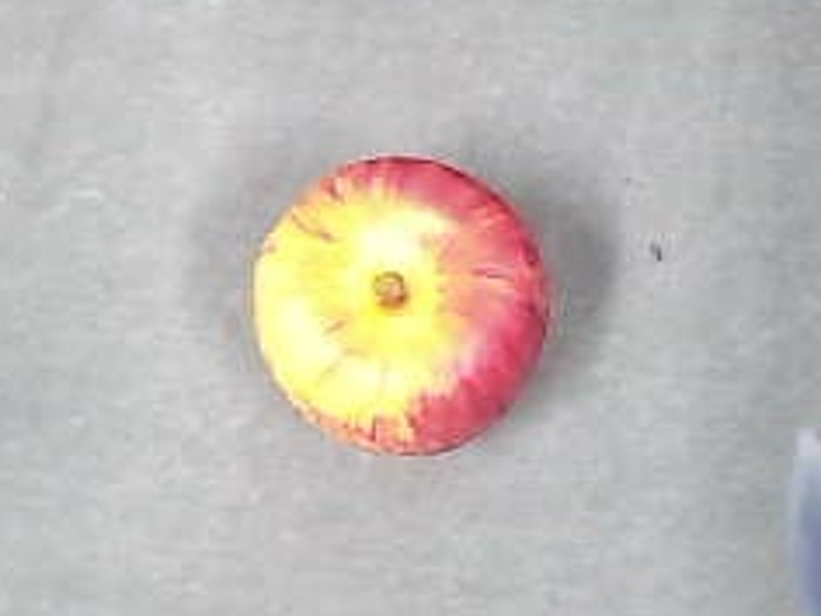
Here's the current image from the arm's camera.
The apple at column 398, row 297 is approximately 6.9cm in width.
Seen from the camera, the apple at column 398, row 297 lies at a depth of 36.7cm.
